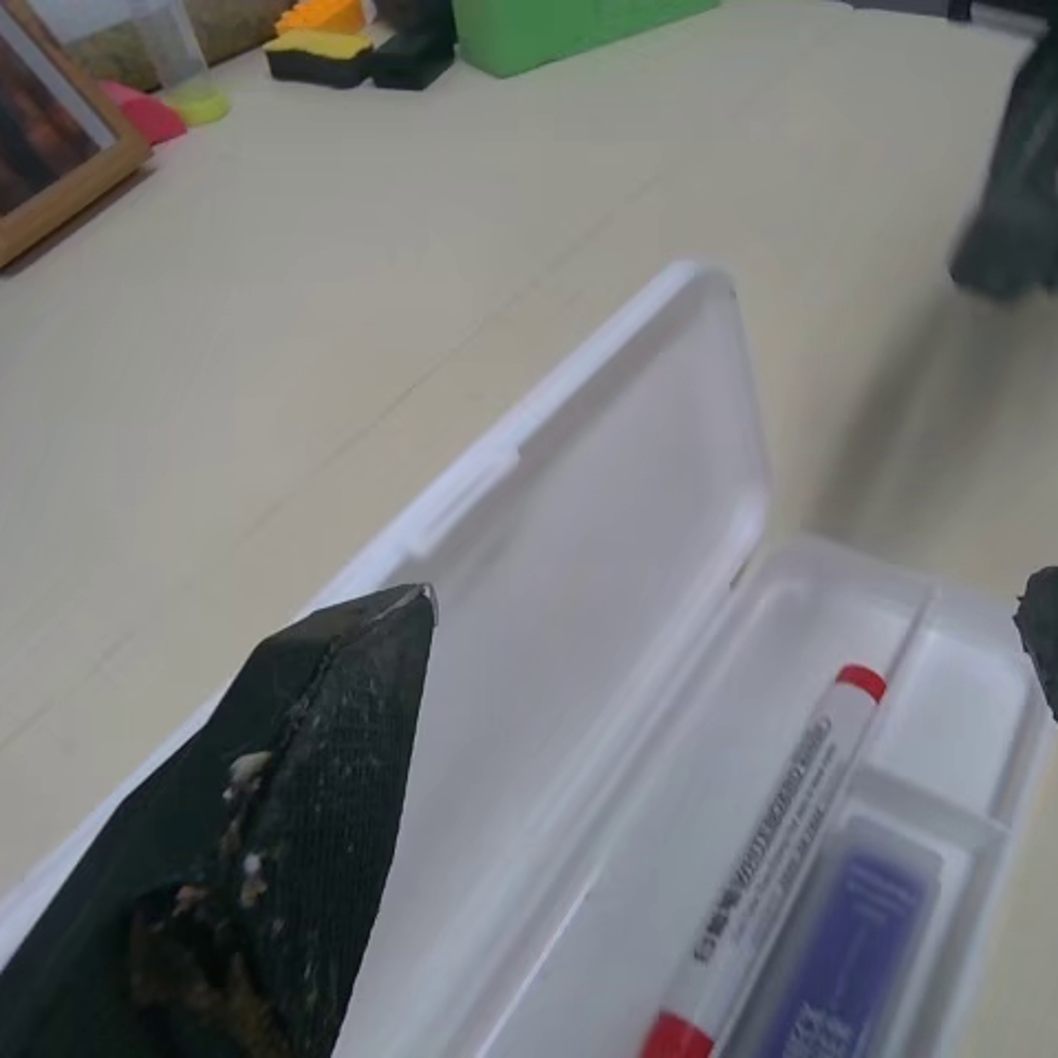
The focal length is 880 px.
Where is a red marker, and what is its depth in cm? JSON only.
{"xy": [710, 981], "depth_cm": 19.0}
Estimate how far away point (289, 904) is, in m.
0.063
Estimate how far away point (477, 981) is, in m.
0.198
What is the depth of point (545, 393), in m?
0.180
